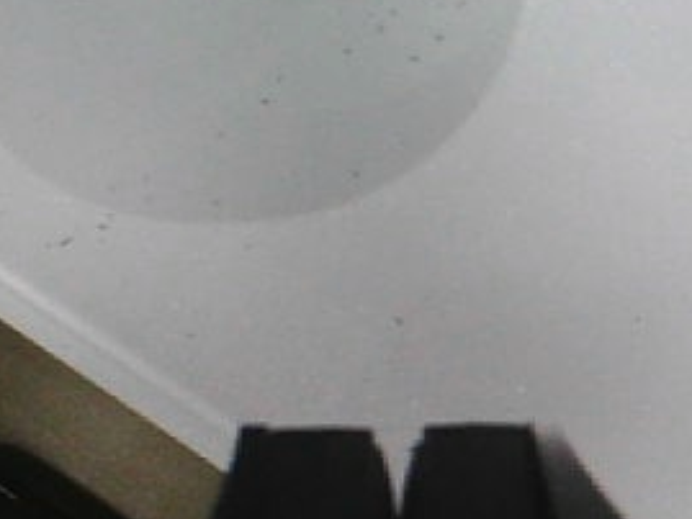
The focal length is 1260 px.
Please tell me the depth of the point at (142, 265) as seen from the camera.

~29.8 centimetres

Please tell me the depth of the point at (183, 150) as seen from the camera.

~30.4 centimetres

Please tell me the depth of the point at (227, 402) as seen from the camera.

~29.1 centimetres

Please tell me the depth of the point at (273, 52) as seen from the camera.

~30.7 centimetres

